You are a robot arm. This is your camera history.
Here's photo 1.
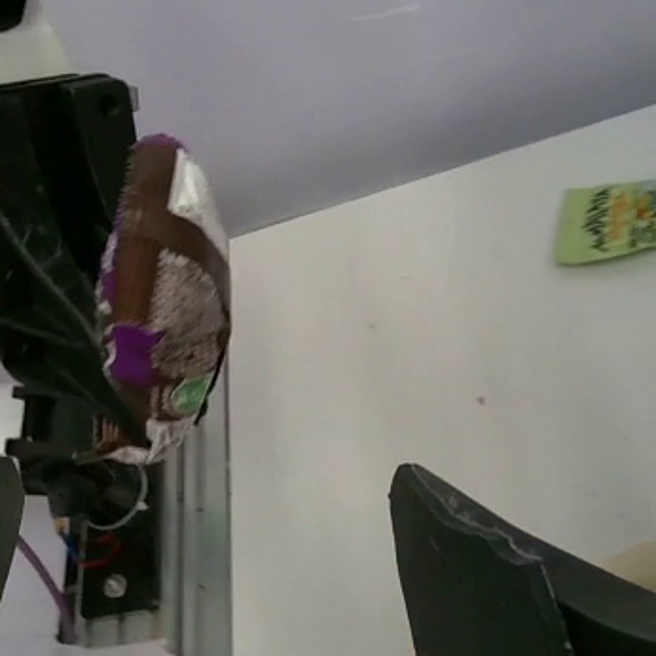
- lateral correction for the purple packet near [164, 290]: Left.
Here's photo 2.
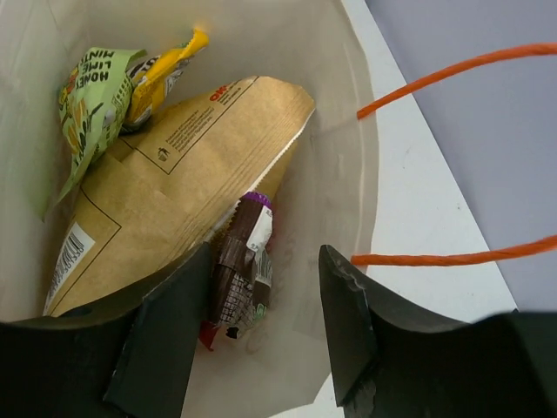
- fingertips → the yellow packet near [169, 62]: 122 mm.
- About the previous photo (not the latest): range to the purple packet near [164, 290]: 187 mm.
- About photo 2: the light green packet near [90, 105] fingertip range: 104 mm.
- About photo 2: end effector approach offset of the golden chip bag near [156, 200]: 30 mm.
